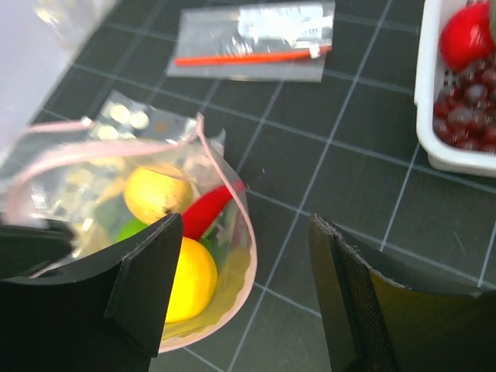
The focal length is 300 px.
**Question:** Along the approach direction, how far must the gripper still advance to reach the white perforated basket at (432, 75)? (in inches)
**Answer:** 8.0in

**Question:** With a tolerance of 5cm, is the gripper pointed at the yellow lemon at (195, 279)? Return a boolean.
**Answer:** false

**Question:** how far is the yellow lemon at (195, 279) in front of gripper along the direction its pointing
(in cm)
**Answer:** 1.1cm

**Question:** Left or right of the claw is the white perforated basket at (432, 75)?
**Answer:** right

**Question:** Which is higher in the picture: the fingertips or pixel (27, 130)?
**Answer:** pixel (27, 130)

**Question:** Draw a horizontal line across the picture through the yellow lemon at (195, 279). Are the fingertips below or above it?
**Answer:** above

